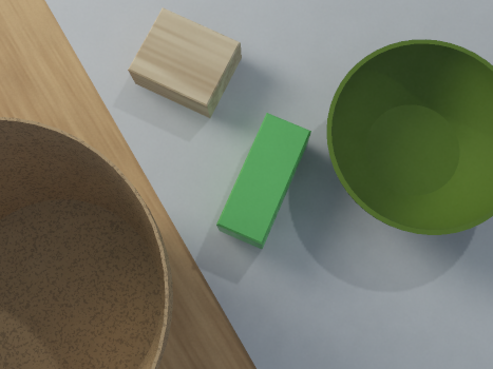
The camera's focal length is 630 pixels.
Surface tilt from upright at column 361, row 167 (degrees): 47
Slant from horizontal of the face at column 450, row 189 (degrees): 40
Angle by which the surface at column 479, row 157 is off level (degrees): 45
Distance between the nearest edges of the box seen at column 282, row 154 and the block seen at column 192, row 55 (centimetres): 2.5
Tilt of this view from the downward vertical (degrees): 11
